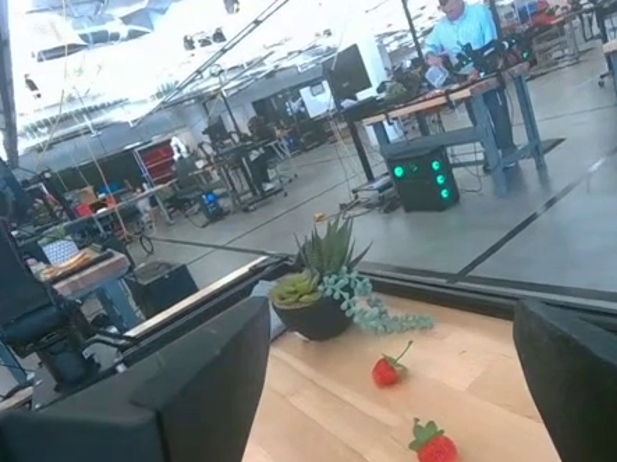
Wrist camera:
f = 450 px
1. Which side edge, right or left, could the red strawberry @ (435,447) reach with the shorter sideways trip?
Right.
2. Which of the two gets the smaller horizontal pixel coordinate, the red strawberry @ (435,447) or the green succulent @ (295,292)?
The green succulent.
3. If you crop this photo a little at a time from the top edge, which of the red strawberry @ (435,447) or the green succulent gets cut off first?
The green succulent.
